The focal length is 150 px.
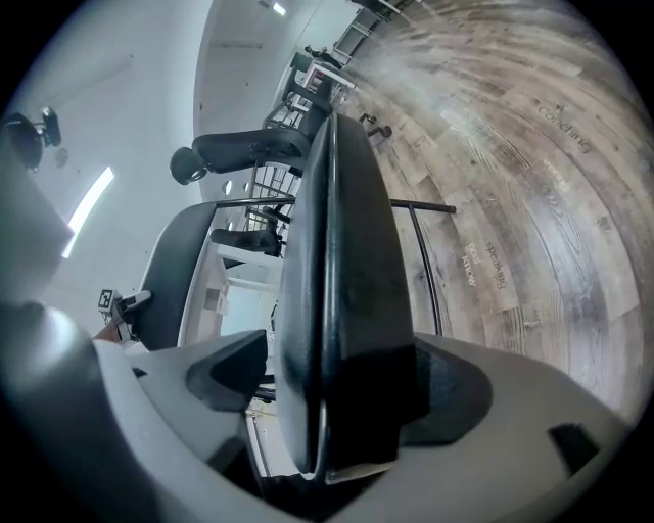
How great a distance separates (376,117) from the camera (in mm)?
942

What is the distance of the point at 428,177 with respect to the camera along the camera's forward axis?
19.72 inches

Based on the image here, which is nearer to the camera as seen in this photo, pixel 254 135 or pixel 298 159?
pixel 254 135

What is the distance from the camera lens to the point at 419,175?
1.781ft

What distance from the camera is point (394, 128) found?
73.0 centimetres

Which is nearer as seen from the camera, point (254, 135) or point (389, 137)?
point (254, 135)

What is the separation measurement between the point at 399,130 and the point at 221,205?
98.8 centimetres

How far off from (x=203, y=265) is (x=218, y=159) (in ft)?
1.97

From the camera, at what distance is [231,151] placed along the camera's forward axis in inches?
25.87

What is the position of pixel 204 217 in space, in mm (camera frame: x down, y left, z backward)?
(-116, 355, -370)

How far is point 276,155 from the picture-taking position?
0.80m

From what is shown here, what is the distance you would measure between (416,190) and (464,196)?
0.21 metres

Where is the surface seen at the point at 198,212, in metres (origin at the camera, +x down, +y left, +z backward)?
(-0.132, 0.383, -0.371)

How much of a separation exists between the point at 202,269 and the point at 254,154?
27.55 inches

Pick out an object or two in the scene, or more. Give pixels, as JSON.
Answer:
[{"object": "seat", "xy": [337, 276]}]

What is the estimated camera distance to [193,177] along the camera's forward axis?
69.9 cm

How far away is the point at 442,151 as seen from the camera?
0.45 meters
